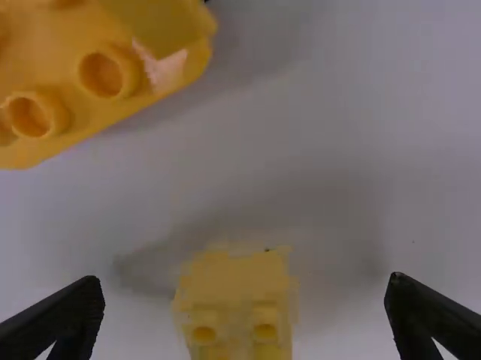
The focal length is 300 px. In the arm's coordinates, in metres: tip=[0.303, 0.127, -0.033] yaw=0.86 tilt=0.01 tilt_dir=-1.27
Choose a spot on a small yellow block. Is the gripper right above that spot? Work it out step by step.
Small yellow block: pixel (237, 296)
Spot straight below the gripper: (243, 291)
Gap right in the picture ≈ -0.001 m
Gap up in the picture ≈ 0.012 m
Picture right, in the arm's axes = (cos(yaw), sin(yaw)) = (cos(0.86), sin(0.86)) = (0.652, 0.758)
Picture up, in the arm's axes = (-sin(yaw), cos(yaw)) = (-0.758, 0.652)
Move = gap right · picture right + gap up · picture up = -0.001 · (0.652, 0.758) + 0.012 · (-0.758, 0.652) = (-0.010, 0.007) m
New position = tip + move = (0.303, 0.127) + (-0.010, 0.007) = (0.293, 0.134) m
Length of the move = √((-0.010)² + 0.007²) = 0.012 m
Lined up (within 0.02 m)? 0.012 < 0.02, so yes
